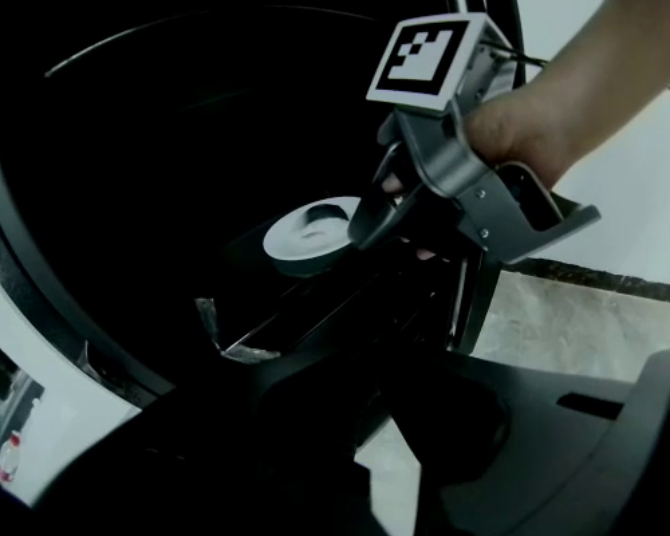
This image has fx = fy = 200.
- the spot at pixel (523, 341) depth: 42.4 centimetres.
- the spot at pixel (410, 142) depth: 9.9 centimetres.
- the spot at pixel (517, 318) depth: 47.2 centimetres.
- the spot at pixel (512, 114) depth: 7.1 centimetres.
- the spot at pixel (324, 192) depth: 40.7 centimetres.
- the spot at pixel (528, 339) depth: 41.7 centimetres.
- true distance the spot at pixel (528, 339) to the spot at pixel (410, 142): 66.9 centimetres.
